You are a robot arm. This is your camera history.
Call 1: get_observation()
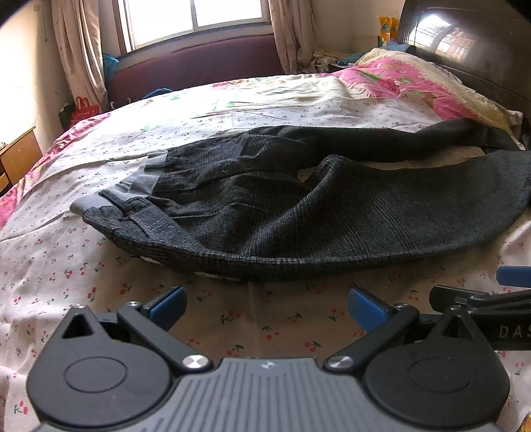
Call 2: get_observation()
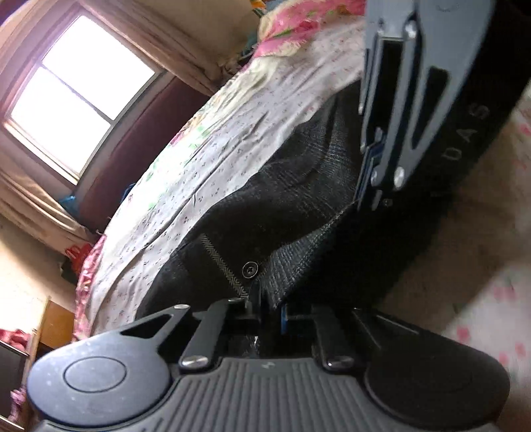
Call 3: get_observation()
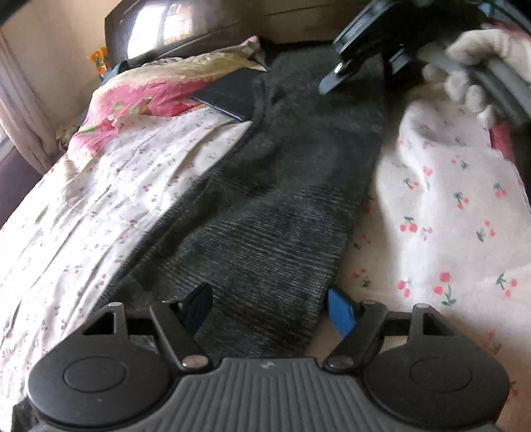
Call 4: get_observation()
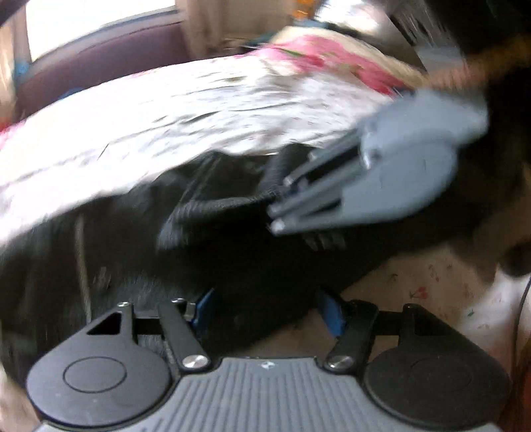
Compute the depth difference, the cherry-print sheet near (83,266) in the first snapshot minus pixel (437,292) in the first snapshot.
101 mm
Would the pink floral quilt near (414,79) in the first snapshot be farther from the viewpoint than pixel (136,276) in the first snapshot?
yes
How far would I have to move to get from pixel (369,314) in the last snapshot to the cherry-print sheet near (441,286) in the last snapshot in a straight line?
152 mm
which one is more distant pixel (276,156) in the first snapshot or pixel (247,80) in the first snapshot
pixel (247,80) in the first snapshot
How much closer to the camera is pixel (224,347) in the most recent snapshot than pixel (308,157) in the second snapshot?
80 mm
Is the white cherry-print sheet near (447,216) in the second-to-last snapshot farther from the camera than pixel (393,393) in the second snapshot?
yes
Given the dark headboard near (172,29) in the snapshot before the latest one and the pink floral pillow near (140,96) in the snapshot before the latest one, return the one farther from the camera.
the dark headboard
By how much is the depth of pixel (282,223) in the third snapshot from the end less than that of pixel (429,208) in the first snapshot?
76 mm
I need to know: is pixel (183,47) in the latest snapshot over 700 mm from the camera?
yes
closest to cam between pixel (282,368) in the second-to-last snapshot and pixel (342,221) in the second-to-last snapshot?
pixel (282,368) in the second-to-last snapshot
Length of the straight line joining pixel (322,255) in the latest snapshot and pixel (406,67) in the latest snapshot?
880 mm
